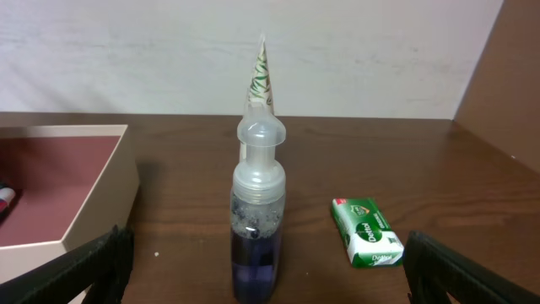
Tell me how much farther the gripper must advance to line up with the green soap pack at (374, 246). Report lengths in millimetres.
About 144 millimetres along the axis.
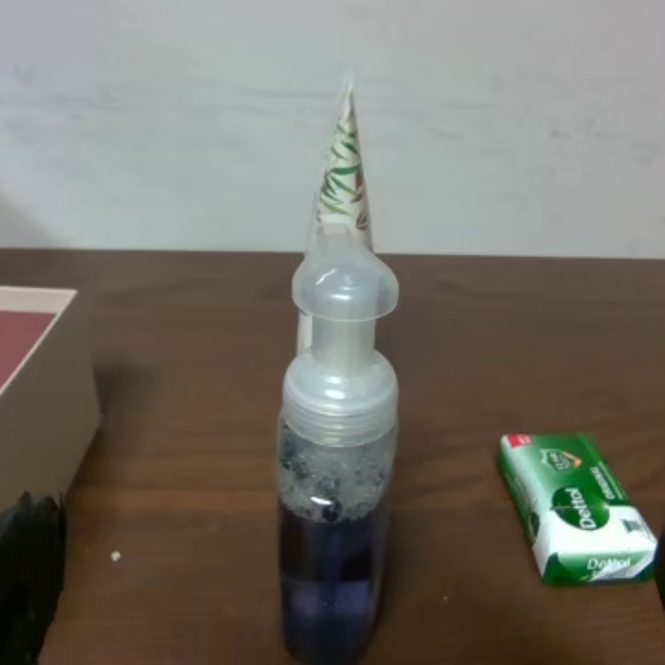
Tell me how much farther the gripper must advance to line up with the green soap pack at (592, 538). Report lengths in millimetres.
About 144 millimetres along the axis.
